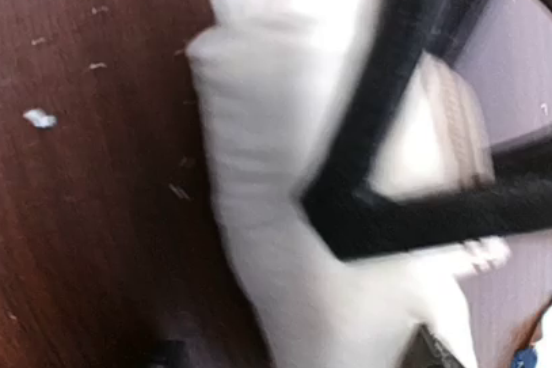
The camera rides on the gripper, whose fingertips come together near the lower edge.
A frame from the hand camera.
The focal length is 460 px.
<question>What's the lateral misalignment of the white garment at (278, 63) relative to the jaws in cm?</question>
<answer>0.4 cm left.</answer>
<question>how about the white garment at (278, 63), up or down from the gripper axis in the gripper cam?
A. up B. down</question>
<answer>A. up</answer>
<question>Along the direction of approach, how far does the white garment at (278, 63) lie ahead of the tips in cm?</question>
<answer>1.5 cm.</answer>
